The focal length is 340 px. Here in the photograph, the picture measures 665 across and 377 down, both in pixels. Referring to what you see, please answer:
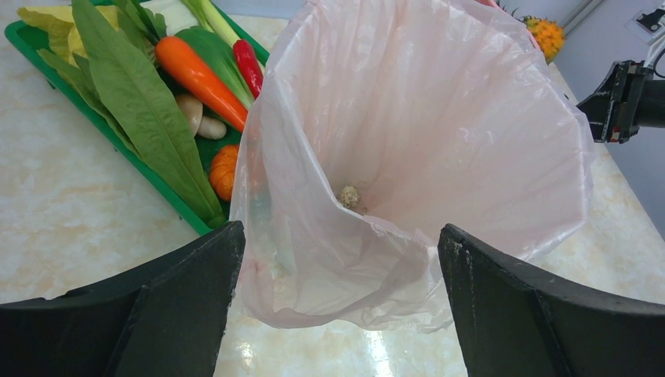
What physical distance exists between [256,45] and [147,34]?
0.473 feet

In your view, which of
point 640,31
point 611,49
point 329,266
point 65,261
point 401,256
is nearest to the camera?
point 401,256

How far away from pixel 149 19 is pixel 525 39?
41.2 cm

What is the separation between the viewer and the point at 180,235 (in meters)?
0.411

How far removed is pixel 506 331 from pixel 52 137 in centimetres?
53.0

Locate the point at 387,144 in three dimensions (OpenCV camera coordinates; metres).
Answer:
(0.056, -0.050, 0.387)

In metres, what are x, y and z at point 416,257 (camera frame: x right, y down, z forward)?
(0.039, 0.034, 0.166)

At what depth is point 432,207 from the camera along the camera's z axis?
1.134 feet

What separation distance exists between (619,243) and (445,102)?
54.4cm

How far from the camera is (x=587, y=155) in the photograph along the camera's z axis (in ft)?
0.770

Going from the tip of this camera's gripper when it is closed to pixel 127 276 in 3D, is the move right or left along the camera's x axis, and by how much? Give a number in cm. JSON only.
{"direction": "left", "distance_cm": 5.5}

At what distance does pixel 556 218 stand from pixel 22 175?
0.539 m

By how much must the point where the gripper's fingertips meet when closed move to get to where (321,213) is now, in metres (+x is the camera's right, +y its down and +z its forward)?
(-0.009, -0.006, 0.032)

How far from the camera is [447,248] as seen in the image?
0.447 feet

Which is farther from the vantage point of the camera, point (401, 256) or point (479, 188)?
point (479, 188)

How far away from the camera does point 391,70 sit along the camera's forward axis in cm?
31.7

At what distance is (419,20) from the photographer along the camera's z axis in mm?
278

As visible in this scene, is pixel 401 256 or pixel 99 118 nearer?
pixel 401 256

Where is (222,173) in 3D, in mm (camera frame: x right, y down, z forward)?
(-139, -17, 406)

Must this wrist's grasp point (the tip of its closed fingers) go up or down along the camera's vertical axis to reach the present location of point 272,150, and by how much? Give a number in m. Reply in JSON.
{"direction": "up", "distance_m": 0.043}

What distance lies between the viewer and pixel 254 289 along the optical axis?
26.3 cm

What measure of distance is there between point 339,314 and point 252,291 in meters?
0.092

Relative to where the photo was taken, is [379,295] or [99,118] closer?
[379,295]

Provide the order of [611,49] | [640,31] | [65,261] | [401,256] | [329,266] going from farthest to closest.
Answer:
[611,49] → [640,31] → [65,261] → [329,266] → [401,256]

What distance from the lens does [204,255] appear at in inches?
4.24

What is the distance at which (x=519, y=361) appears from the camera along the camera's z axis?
81 millimetres

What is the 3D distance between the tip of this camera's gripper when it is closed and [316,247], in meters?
0.062
